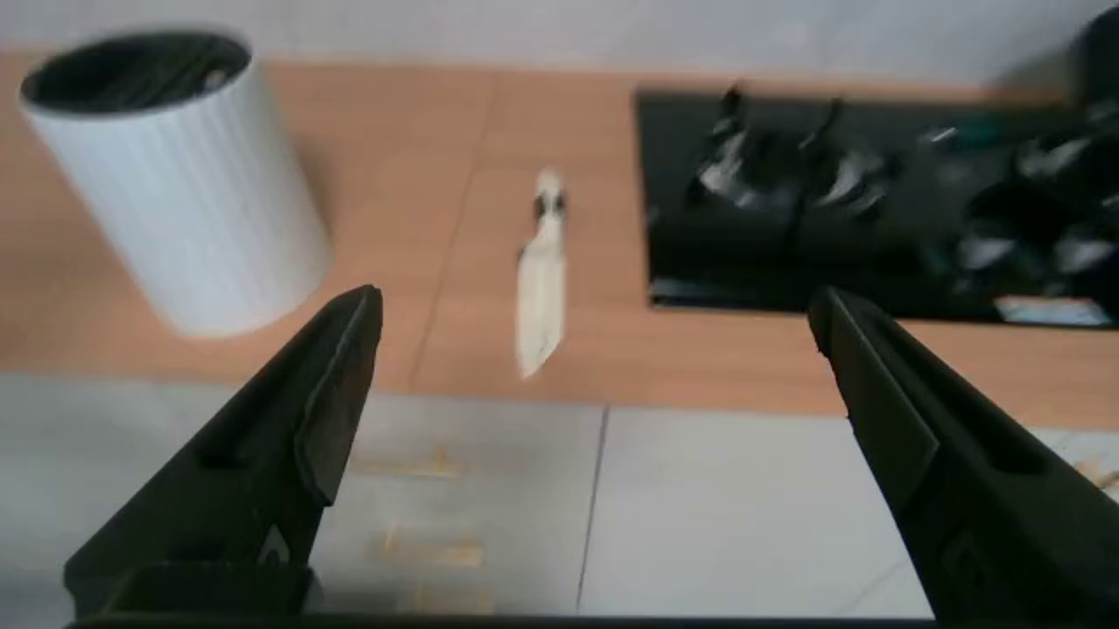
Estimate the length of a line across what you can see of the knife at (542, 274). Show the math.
True size ≈ 4.5 cm
Opposite edges: (518, 273), (565, 275)
Size in the image = √((565 − 518)² + (275 − 273)²) = 47 px
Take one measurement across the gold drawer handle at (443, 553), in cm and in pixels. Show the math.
True size ≈ 15.0 cm
Opposite edges: (384, 540), (483, 562)
Size in the image = √((483 − 384)² + (562 − 540)²) = 101 px
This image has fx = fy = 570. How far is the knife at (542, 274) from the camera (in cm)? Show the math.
Depth = focal length × true size / size in the image = 570 × 4.5 / 47 = 54.6 cm
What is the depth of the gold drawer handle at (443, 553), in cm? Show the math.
Depth = focal length × true size / size in the image = 570 × 15.0 / 101 = 84.7 cm
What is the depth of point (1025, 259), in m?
0.583
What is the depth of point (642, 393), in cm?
47.6
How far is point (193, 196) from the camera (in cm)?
38.9
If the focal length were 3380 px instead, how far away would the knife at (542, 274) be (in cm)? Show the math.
Depth = focal length × true size / size in the image = 3380 × 4.5 / 47 = 323.6 cm
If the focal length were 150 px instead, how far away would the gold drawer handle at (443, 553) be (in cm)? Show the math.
Depth = focal length × true size / size in the image = 150 × 15.0 / 101 = 22.3 cm
